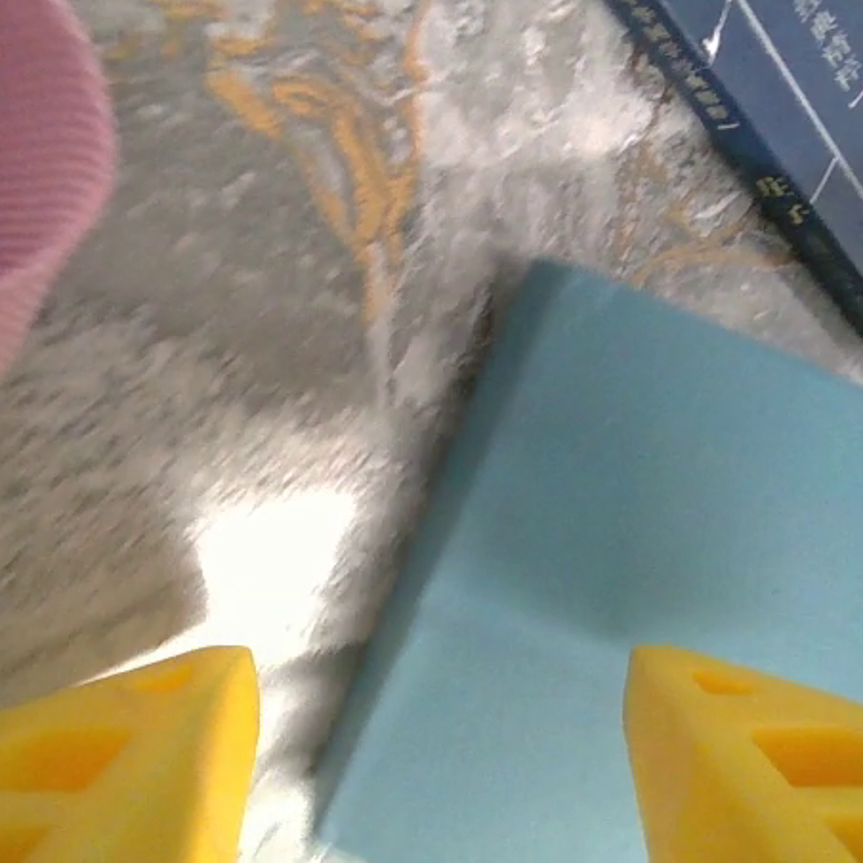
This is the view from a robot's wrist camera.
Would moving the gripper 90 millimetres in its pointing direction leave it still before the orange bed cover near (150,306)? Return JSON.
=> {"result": null}
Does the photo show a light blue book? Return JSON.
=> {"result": true}
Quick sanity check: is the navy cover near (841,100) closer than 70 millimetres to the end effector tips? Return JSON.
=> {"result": false}
